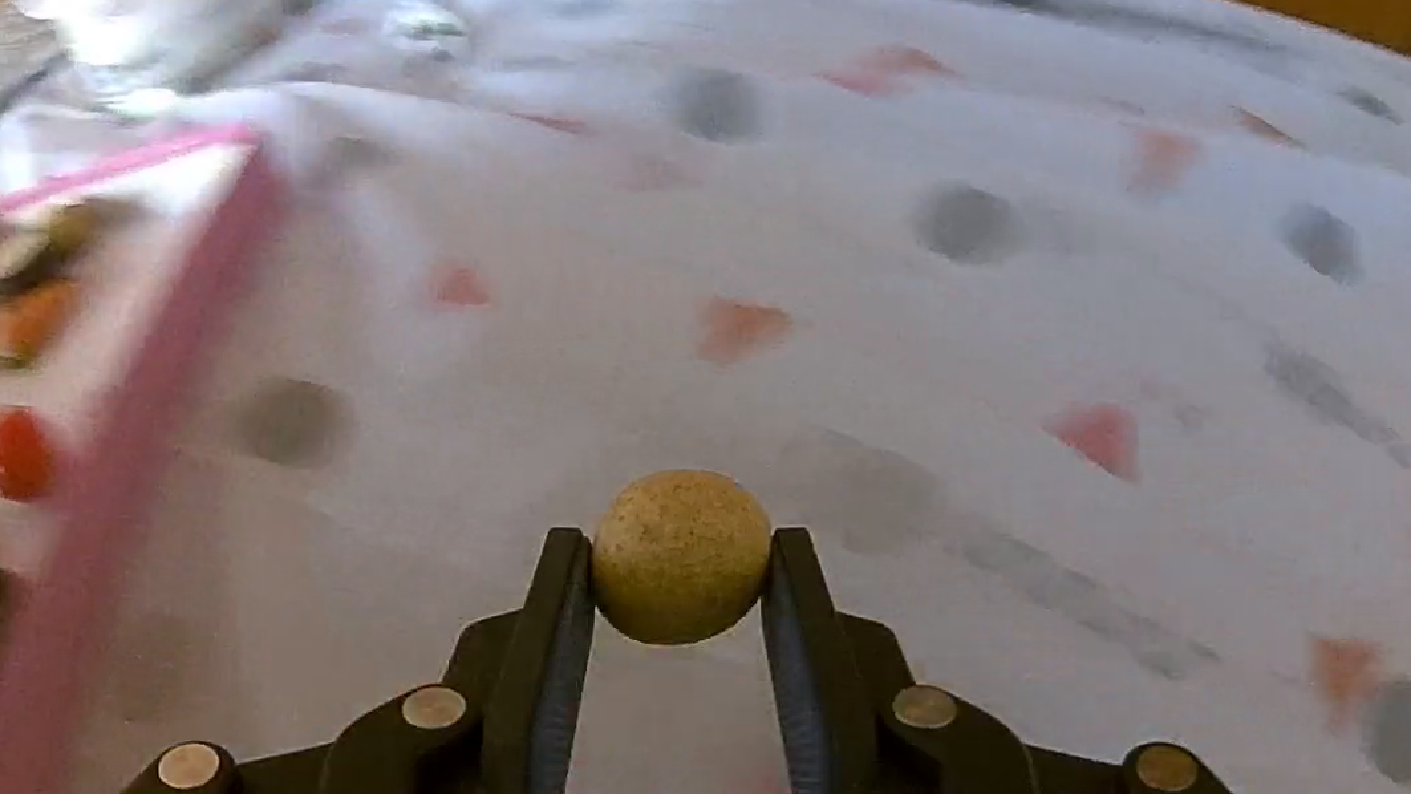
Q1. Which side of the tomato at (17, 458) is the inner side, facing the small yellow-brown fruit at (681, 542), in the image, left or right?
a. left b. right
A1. b. right

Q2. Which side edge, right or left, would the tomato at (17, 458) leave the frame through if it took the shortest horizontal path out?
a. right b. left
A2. b. left

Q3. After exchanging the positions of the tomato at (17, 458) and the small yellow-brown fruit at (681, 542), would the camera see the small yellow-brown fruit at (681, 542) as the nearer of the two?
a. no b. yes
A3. a. no

